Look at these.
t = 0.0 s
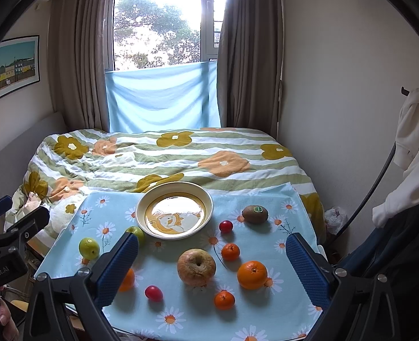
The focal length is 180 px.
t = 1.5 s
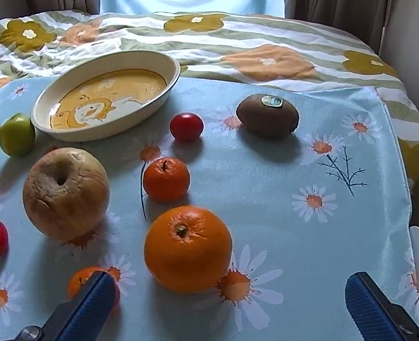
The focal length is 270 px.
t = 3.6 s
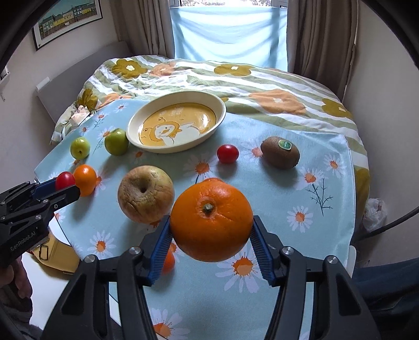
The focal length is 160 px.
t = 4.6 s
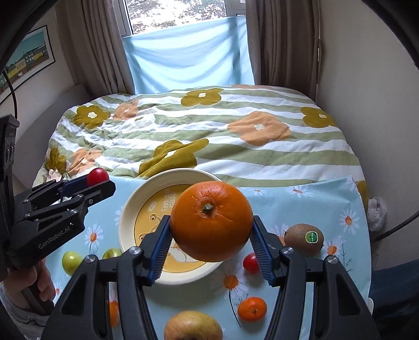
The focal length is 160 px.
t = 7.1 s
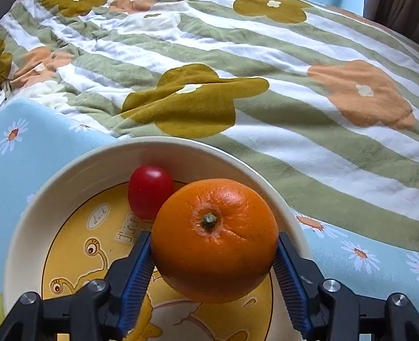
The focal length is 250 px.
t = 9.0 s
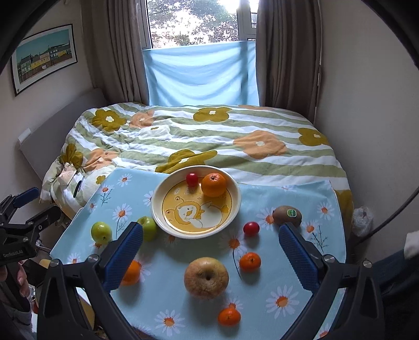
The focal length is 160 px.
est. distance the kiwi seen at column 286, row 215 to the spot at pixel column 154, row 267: 28.7 centimetres.
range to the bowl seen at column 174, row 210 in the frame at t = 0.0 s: 45.3 centimetres.
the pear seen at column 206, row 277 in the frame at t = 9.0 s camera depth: 21.1 centimetres.
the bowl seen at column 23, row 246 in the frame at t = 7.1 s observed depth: 13.4 centimetres.
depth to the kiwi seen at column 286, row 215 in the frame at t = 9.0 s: 29.4 centimetres.
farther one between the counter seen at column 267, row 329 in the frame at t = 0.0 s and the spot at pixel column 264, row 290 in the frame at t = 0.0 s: The spot at pixel column 264, row 290 in the frame at t = 0.0 s.
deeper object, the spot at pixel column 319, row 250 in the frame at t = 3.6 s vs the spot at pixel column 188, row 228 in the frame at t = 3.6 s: The spot at pixel column 319, row 250 in the frame at t = 3.6 s.
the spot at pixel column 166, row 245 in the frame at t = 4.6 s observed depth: 9.2 centimetres.
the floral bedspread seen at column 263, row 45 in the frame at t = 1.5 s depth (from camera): 87.9 centimetres.
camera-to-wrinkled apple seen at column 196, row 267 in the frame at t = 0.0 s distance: 26.8 centimetres.
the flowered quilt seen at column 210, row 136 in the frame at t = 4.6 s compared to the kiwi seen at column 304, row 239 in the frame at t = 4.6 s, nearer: The kiwi.
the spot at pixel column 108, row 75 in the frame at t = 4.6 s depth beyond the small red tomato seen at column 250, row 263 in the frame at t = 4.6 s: 82.9 centimetres.
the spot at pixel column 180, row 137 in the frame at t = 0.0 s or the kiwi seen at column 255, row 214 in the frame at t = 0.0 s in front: The kiwi seen at column 255, row 214 in the frame at t = 0.0 s.
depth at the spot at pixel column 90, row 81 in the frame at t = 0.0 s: 118.9 centimetres.
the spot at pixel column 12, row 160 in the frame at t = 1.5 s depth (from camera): 28.5 centimetres.
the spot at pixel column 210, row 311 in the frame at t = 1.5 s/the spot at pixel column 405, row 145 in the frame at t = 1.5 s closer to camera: The spot at pixel column 210, row 311 in the frame at t = 1.5 s.
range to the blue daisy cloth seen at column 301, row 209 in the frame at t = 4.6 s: 25.1 centimetres.
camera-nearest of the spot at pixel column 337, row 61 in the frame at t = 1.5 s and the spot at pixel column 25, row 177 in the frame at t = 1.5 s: The spot at pixel column 25, row 177 in the frame at t = 1.5 s.
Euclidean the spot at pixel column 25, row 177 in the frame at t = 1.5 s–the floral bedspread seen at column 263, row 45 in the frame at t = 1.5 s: 85.7 centimetres.
